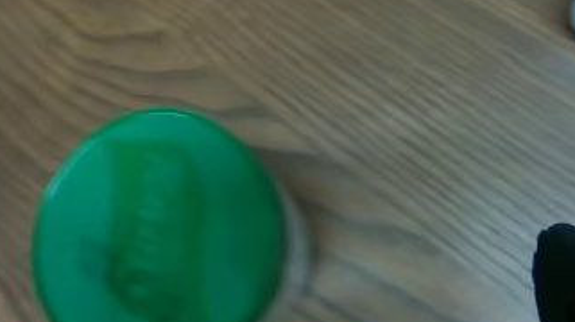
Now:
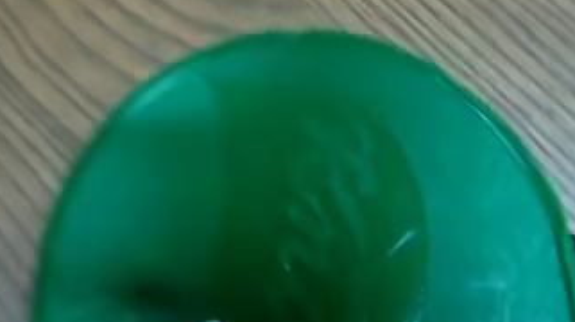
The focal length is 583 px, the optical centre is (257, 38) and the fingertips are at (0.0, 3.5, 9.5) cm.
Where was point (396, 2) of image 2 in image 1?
[269, 59]
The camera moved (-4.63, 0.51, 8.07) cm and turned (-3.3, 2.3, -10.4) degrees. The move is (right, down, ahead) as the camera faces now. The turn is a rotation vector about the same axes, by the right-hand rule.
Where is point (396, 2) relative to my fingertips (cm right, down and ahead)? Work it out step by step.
In image 1: (269, 59)
Lens distortion: small
Without the rotation = (269, 59) rotated by (3.3, -2.3, 10.4) degrees = (245, 25)
Disparity in x = 245 - 396 = -151 px
Pixels from centre = 245 - 257 = -12 px
Depth = (focal length · move right - pixels from centre · move ahead) / disparity = (583 · (-4.63) - (-12) · 8.07) / (-151) = (-2699.29 - (-96.84)) / (-151) = -2602.45 / (-151) = 17.2 cm
Right of the camera = (x - centre x) · depth / focal length = (396 - 257) · 17.2 / 583 = 4.1 cm
Down from the camera = (y - centre y) · depth / focal length = (2 - 38) · 17.2 / 583 = -1.1 cm
Offset = (right, down, depth) - fingertips = (4.1, -1.1, 17.2) - (0.0, 3.5, 9.5) = (4.1, -4.6, 7.7) cm
Between the fingers? no
